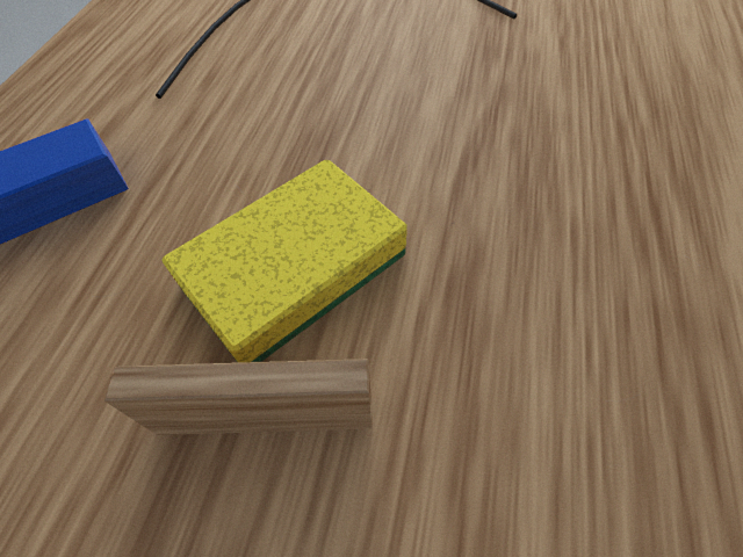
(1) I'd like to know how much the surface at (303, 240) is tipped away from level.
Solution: 0 degrees
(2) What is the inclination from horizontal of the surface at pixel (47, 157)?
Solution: 0 degrees
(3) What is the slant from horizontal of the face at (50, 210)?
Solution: 90 degrees
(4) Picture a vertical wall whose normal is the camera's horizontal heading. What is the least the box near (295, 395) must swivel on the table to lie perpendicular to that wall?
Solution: 89 degrees
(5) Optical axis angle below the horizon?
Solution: 57 degrees
